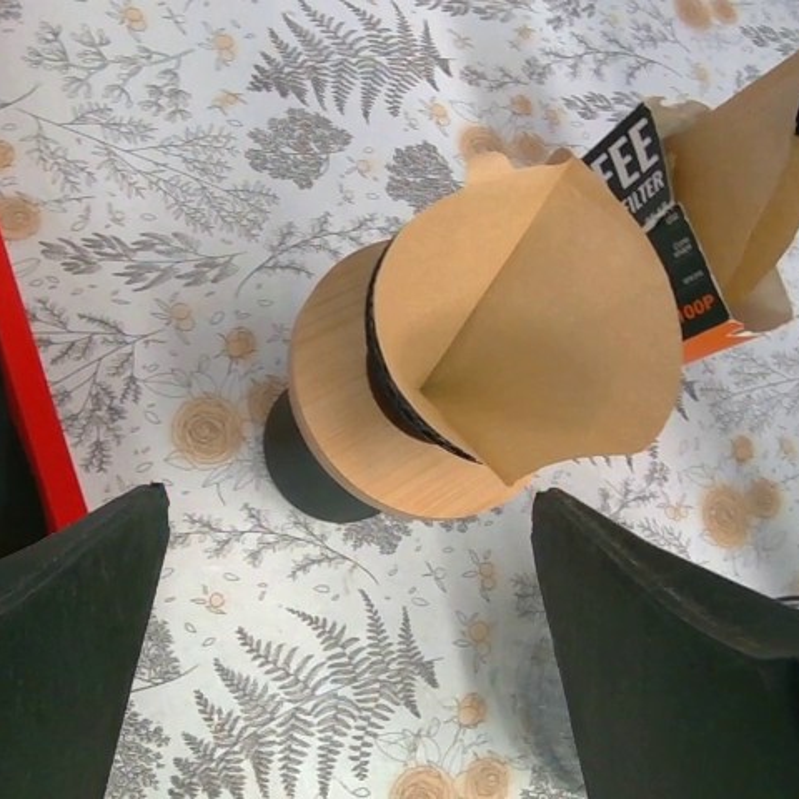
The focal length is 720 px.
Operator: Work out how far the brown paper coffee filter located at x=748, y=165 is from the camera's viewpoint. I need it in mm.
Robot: 363 millimetres
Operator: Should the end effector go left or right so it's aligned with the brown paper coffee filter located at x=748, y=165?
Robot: right
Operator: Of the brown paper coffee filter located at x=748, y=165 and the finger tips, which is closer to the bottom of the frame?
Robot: the finger tips
